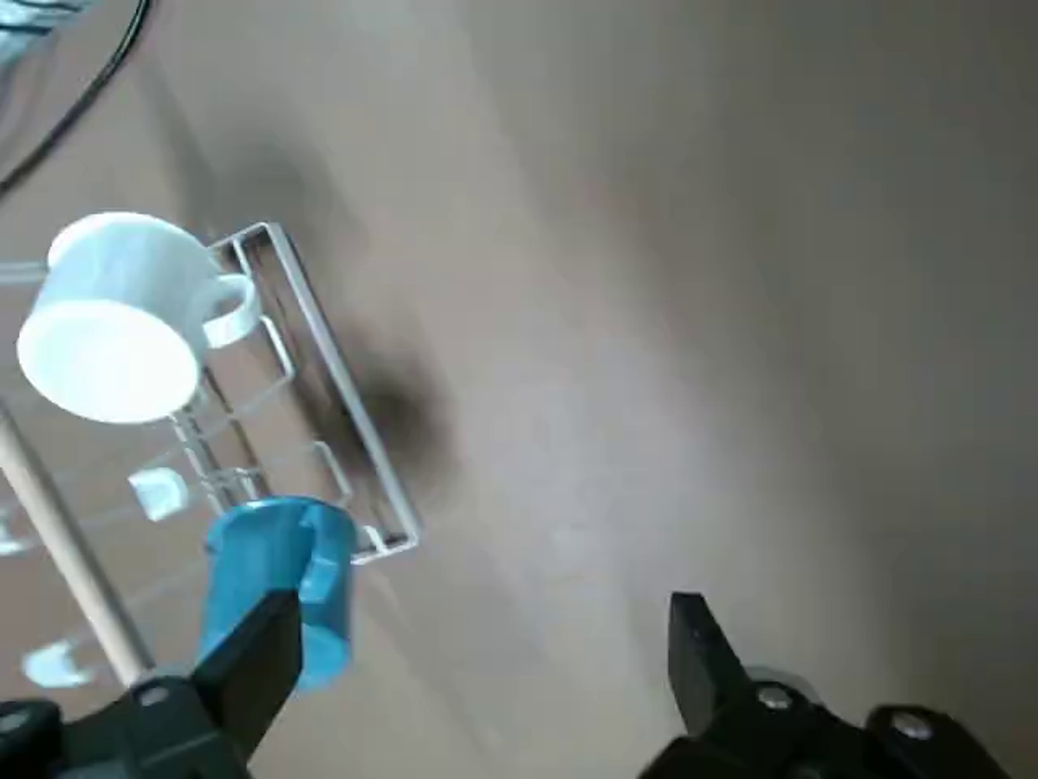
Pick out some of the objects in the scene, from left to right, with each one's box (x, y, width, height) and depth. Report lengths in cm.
white wire mug rack: [0, 222, 420, 466], 45.6 cm
white mug: [16, 213, 245, 211], 25.3 cm
blue mug: [199, 497, 156, 193], 28.9 cm

